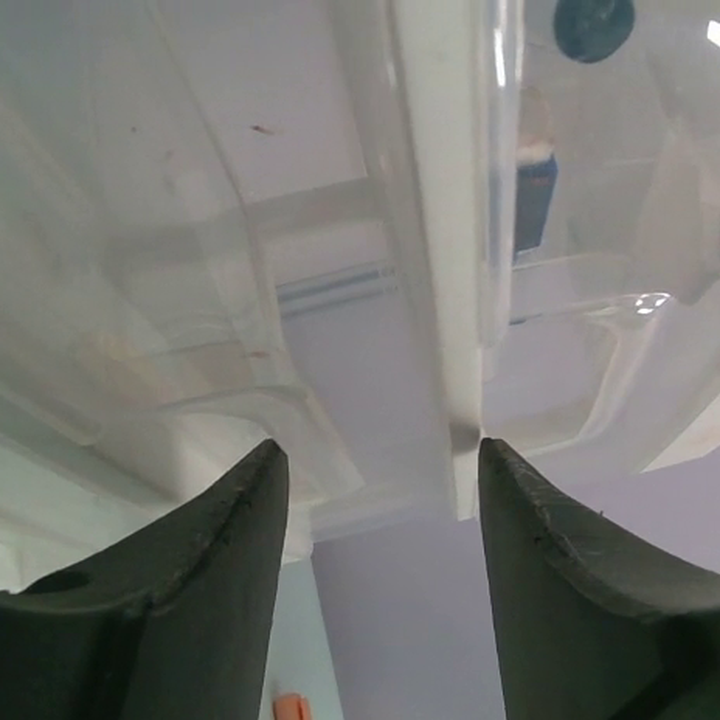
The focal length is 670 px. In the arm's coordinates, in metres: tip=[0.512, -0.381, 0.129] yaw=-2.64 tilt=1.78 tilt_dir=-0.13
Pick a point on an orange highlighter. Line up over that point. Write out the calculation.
Orange highlighter: at (292, 714)
Going straight down, the gripper lands at: (387, 454)
Error right in the image ~ 0.146 m, ignoring height (the point only appears left of the landing spot because of the viewpoint)
Error up in the image ~ 0.260 m, ignoring height (the point only appears below the landing spot because of the viewpoint)
Image right, in the arm's axes = (cos(yaw), sin(yaw)) = (cos(-2.64), sin(-2.64)) = (-0.877, -0.481)
Image up, in the arm's axes = (-sin(yaw), cos(yaw)) = (0.481, -0.877)
Move = error right * image right + error up * image up = 0.146 * (-0.877, -0.481) + 0.260 * (0.481, -0.877) = (-0.003, -0.298) m
Goal = tip + move = (0.512, -0.381) + (-0.003, -0.298) = (0.509, -0.679) m
Distance to move = sqrt((-0.003)**2 + (-0.298)**2) = 0.298 m
Already lined up (within 0.02 m)? 0.298 >= 0.02, so no
